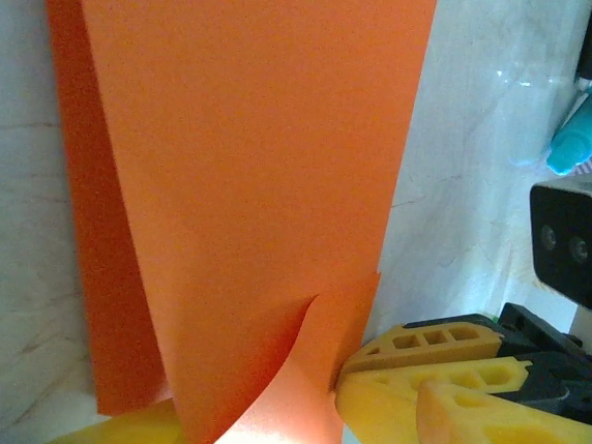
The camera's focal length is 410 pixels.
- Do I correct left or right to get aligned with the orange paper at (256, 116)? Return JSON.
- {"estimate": "left"}
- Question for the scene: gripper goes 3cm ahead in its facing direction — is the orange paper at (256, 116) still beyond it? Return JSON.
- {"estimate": false}
